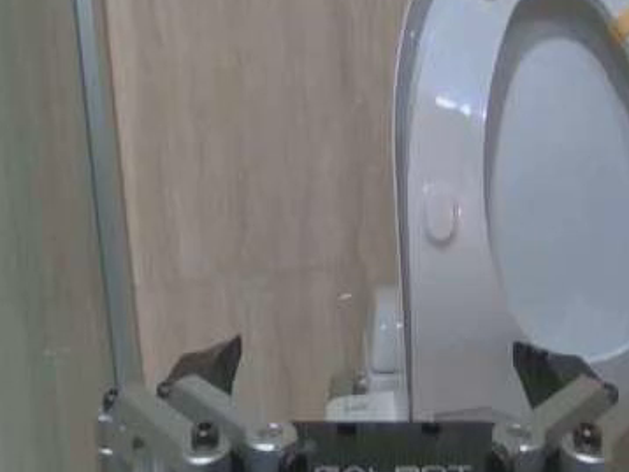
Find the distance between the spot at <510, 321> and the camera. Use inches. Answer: It's roughly 21.9 in from the lens.
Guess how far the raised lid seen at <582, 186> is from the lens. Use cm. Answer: 60.9 cm, roughly.
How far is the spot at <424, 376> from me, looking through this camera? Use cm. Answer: The depth is 58.2 cm.
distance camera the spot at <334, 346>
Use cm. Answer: I'd estimate 93.4 cm.
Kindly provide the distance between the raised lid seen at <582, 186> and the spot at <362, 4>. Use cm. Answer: About 40.3 cm apart.
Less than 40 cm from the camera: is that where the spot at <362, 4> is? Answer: no
